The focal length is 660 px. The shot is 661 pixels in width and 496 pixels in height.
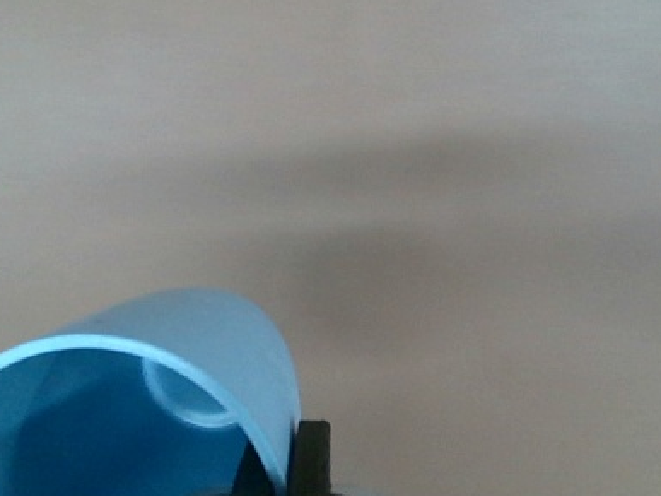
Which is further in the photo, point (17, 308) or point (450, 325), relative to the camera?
point (17, 308)

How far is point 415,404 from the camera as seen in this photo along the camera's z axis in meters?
0.41

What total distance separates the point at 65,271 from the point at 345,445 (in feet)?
0.75

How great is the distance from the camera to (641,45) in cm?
32.8

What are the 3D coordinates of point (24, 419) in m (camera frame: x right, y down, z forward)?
(-0.080, 0.045, 0.174)

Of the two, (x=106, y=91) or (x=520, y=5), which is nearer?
(x=520, y=5)

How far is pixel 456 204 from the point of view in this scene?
14.89 inches

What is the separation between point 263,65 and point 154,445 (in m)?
0.25

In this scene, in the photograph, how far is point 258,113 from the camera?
397 millimetres

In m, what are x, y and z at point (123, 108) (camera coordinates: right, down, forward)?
(-0.133, -0.090, 0.424)

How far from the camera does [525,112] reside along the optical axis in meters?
0.35

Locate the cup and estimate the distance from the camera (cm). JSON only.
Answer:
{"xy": [110, 443], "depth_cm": 20.1}

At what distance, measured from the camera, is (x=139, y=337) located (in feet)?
0.46

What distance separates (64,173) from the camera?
1.477 feet

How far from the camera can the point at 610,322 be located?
0.36 meters

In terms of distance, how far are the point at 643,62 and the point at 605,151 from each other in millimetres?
48

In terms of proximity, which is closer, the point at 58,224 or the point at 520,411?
the point at 520,411
